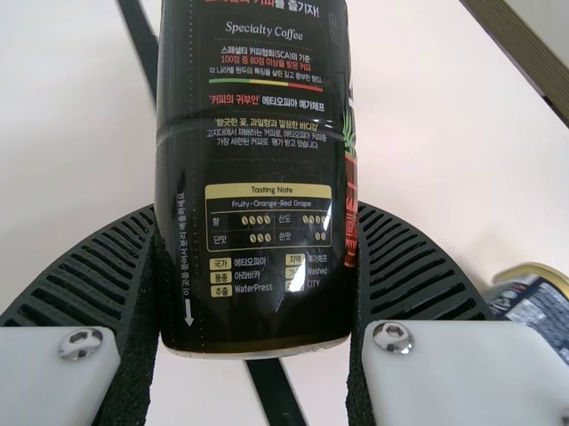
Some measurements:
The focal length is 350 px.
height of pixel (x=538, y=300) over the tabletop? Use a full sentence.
Relative to the tabletop, the height of pixel (x=538, y=300) is 0.055 m.
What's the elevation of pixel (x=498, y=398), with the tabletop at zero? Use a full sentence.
Measured up from the tabletop, pixel (x=498, y=398) is at 0.154 m.
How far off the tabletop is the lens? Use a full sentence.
The lens's height over the tabletop is 0.210 m.
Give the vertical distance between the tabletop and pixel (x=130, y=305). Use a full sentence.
Measured up from the tabletop, pixel (x=130, y=305) is at 0.128 m.
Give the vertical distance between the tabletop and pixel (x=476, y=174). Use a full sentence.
Pixel (x=476, y=174) is 0.000 m above the tabletop.
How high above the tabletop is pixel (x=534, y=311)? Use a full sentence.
Measured up from the tabletop, pixel (x=534, y=311) is at 0.055 m.
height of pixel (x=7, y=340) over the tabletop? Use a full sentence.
Measured up from the tabletop, pixel (x=7, y=340) is at 0.137 m.
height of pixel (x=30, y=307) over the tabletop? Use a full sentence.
Relative to the tabletop, the height of pixel (x=30, y=307) is 0.128 m.
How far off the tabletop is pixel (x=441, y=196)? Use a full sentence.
Measured up from the tabletop, pixel (x=441, y=196) is at 0.000 m.
